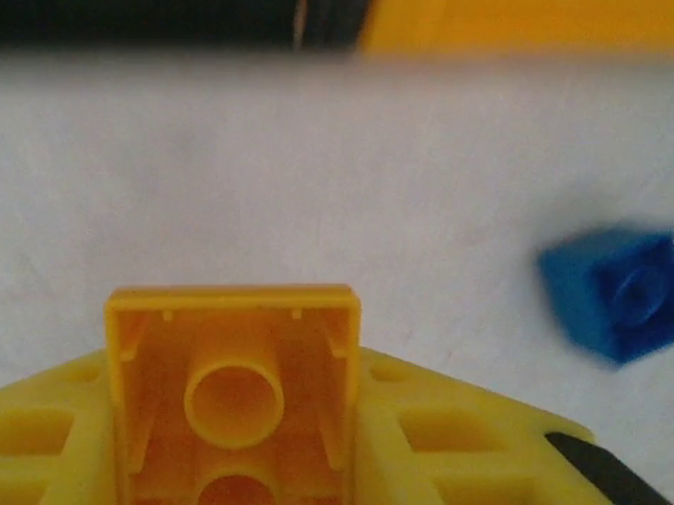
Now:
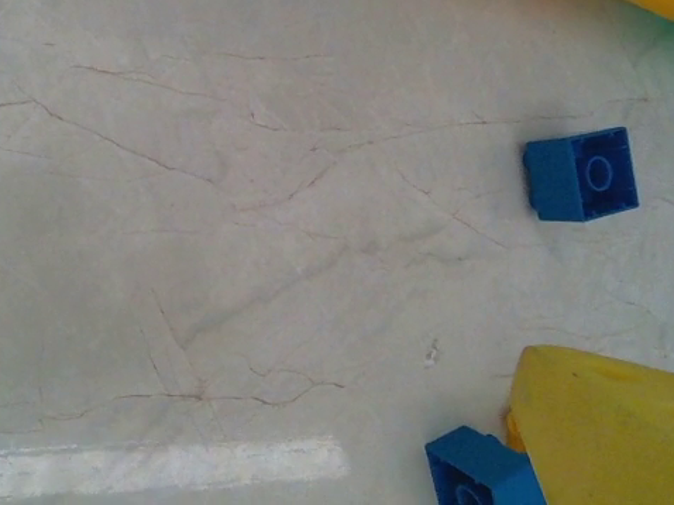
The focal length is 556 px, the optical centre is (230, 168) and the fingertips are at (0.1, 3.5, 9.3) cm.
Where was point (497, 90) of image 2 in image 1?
[493, 191]
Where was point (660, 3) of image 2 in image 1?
out of view
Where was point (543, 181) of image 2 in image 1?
[569, 301]
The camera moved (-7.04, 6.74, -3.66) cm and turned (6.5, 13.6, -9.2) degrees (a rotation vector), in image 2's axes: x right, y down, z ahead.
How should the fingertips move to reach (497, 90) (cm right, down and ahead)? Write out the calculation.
Same point in image 1: (493, 191)
Lens distortion: small
Without the rotation = (493, 191) rotated by (-6.5, -13.6, 9.2) degrees = (337, 280)
Parallax in y = 280 - 90 = 190 px
Pixels from centre = 280 - 168 = 112 px
Depth = (focal length * move down - pixels from centre * move ahead) / parallax = (556 * 6.74 - 112 * (-3.66)) / 190 = (3747.44 - (-409.92)) / 190 = 4157.36 / 190 = 21.9 cm
Right of the camera = (x - centre x) * depth / focal length = (497 - 230) * 21.9 / 556 = 10.5 cm
Down from the camera = (y - centre y) * depth / focal length = (90 - 168) * 21.9 / 556 = -3.1 cm
From the fingertips = (right, down, depth) - fingertips = (10.5, -3.1, 21.9) - (0.1, 3.5, 9.3) = (10.4, -6.6, 12.6) cm
Between the fingers? no
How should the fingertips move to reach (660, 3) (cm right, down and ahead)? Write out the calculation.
Same point in image 1: out of view, so can't triangulate
Depth: about 20.8 cm
Right of the camera: about 16.3 cm
Down from the camera: about -6.3 cm
From the fingertips = (right, down, depth) - fingertips = (16.3, -6.3, 20.8) - (0.1, 3.5, 9.3) = (16.2, -9.8, 11.5) cm
Between the fingers? no
